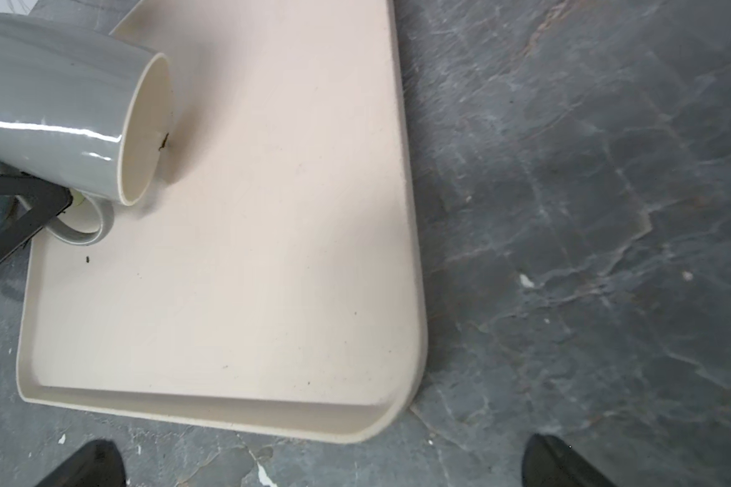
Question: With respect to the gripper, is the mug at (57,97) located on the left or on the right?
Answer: Left

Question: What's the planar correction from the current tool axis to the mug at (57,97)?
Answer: 12.5 centimetres to the left / 4.8 centimetres up

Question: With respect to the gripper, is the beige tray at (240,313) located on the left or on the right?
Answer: Left

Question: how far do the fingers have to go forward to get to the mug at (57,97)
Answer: Around 13.5 centimetres

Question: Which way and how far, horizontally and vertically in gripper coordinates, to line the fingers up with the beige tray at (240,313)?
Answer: 4.1 centimetres to the left / 4.3 centimetres down

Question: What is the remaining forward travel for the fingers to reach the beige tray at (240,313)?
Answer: Around 10.3 centimetres

